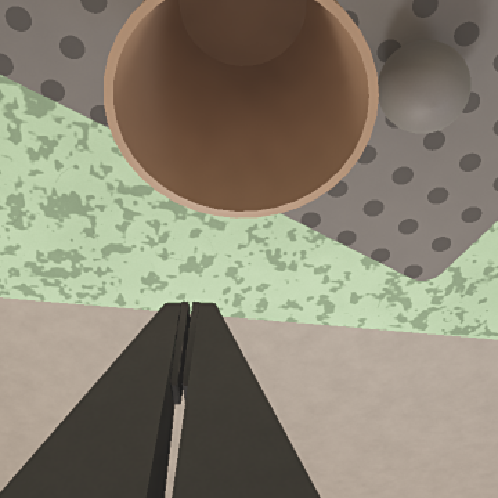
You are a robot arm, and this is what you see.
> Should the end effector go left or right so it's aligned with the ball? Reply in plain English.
Right, that's it.
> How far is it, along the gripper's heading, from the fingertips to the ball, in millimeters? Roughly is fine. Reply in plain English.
150 mm ahead.
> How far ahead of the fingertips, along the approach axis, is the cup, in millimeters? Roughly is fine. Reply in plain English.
153 mm ahead.
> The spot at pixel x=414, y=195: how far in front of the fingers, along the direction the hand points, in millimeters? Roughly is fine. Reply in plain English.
Around 184 mm forward.
